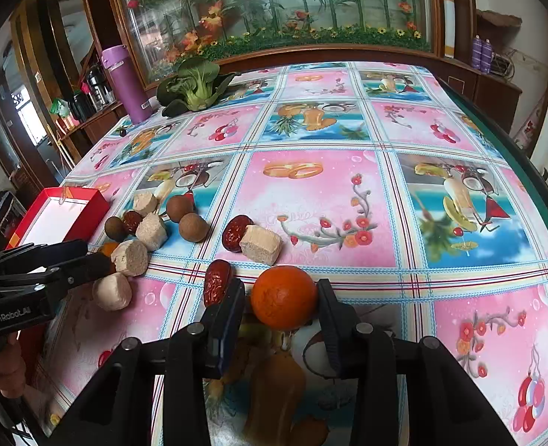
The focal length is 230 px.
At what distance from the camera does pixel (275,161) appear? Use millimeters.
Roughly 215 mm.
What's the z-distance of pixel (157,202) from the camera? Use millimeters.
Roughly 208 mm.
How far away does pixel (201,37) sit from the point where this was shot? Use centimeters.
Roughly 91.4 cm.
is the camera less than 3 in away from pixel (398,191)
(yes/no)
No.
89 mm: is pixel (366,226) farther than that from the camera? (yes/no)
Yes.
